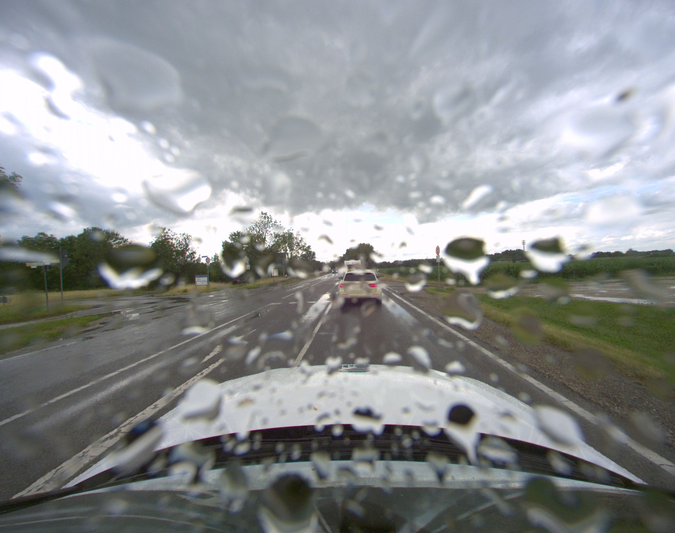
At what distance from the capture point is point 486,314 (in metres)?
8.43

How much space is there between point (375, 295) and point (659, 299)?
13858mm

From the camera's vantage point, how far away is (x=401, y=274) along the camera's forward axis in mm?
55562

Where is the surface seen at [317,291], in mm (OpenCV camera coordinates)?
(-1345, 1702, 17758)

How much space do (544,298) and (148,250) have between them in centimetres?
5339

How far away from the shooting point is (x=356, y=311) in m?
9.66

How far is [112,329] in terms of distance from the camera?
876cm

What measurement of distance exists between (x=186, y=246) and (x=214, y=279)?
27.6 ft

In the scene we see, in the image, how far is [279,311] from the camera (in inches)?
392

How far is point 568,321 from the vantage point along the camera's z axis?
8.63 meters

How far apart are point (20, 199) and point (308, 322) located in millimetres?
13998

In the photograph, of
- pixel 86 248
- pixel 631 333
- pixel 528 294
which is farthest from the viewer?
pixel 86 248

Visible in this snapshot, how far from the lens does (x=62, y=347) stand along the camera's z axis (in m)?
6.62

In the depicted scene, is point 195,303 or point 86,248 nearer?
point 195,303

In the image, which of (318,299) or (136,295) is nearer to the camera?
(318,299)

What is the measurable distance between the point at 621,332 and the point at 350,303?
8073 mm

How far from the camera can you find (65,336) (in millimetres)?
8018

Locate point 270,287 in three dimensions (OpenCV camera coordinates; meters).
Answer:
(-6.69, 2.14, 26.57)

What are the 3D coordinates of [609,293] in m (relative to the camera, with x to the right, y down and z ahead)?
(15.70, 1.53, 14.50)

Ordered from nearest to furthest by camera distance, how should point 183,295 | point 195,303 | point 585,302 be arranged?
point 585,302 < point 183,295 < point 195,303

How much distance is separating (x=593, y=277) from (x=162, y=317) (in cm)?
3555

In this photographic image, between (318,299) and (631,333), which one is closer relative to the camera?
(631,333)

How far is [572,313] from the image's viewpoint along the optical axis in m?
9.70
